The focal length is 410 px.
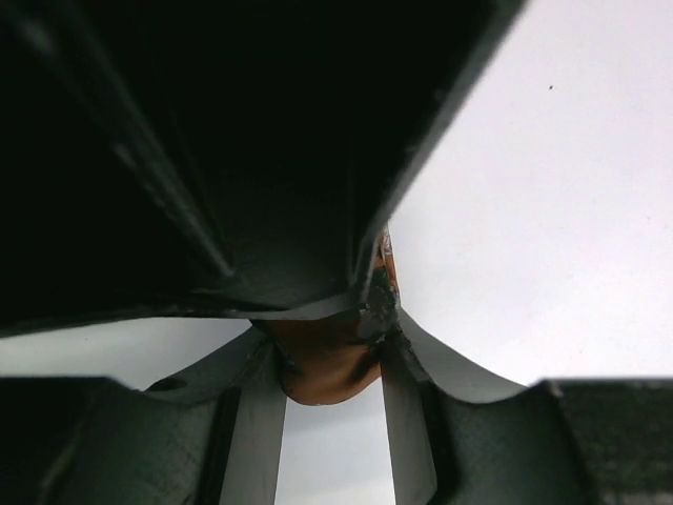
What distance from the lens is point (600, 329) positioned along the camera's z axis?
0.166m

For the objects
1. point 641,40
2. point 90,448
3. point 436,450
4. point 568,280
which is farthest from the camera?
point 568,280

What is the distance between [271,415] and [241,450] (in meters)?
0.032

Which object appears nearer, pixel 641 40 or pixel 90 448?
pixel 90 448

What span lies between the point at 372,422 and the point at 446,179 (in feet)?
0.347

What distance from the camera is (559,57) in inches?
5.34

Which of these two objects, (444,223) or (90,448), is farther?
(444,223)

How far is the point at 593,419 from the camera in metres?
0.032

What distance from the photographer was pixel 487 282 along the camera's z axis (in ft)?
0.519

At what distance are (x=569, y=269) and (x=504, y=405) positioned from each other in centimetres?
13.6

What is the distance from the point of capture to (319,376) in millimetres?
118

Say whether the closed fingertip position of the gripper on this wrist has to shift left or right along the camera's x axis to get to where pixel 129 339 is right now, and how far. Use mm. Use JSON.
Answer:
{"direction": "left", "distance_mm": 81}

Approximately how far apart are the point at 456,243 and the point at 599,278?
0.060 metres

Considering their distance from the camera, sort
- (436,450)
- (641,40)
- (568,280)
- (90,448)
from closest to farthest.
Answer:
(90,448) → (436,450) → (641,40) → (568,280)

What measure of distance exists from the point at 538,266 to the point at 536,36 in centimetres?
8.1

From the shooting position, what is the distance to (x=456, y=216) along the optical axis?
150 millimetres

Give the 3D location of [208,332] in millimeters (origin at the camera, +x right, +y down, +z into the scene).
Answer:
(-52, 30, 161)

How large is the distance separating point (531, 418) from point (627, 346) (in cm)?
16.7

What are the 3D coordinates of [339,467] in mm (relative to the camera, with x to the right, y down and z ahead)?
(0, 95, 182)

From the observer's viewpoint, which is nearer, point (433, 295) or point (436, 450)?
point (436, 450)

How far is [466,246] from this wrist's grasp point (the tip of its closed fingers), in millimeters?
54

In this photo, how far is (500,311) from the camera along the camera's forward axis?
6.39 inches

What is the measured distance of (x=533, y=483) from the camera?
3.9 centimetres

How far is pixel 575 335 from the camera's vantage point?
0.167 meters

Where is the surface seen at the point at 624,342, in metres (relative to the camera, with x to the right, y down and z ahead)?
(0.118, 0.036, 0.168)

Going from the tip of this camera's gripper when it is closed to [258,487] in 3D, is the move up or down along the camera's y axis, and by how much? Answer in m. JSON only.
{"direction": "down", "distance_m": 0.031}

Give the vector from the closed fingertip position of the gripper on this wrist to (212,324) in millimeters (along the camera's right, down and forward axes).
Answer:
(-48, 9, 11)
